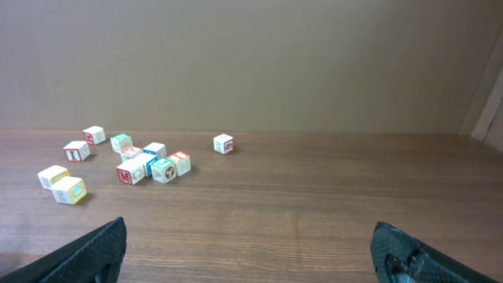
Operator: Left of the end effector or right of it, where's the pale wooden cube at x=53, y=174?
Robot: Pretty sure it's left.
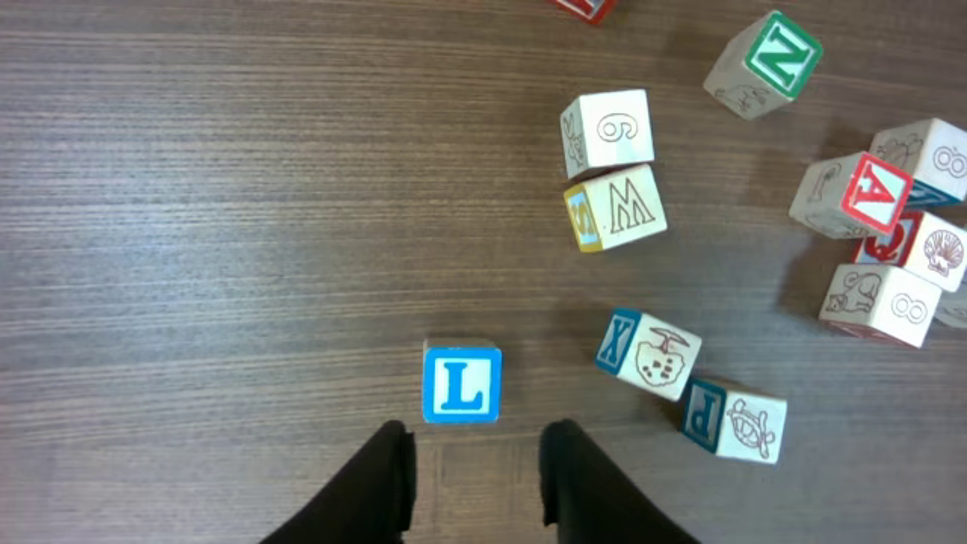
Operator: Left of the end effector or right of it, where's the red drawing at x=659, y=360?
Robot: Pretty sure it's right.
